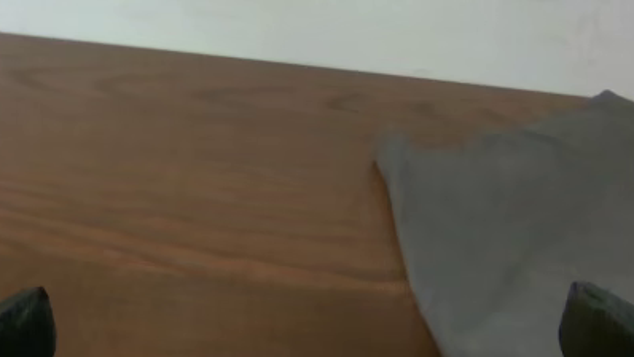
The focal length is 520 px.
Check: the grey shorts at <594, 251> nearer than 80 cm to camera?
yes

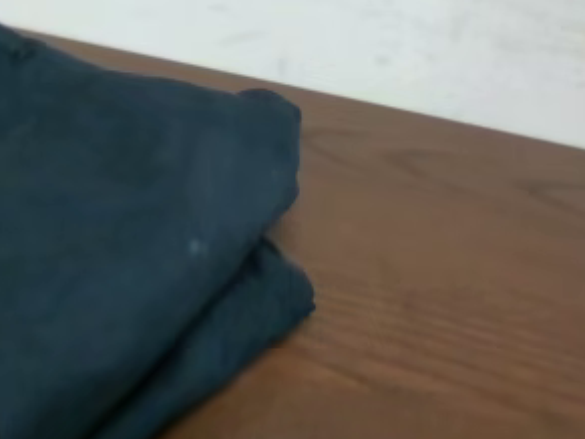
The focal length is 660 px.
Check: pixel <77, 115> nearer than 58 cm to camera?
yes

